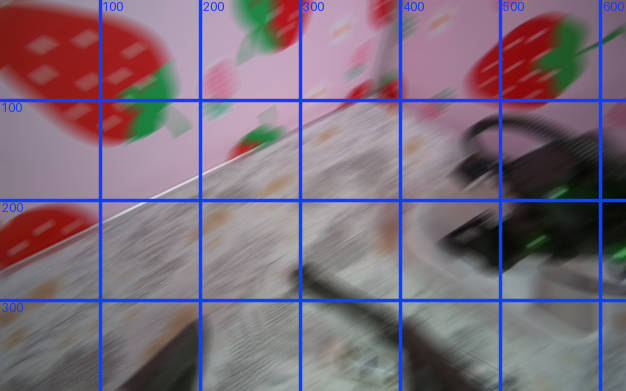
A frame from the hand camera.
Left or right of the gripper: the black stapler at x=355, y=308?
Right.
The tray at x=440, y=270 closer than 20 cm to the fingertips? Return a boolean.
False
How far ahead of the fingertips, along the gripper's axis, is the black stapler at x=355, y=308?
14.7 cm.
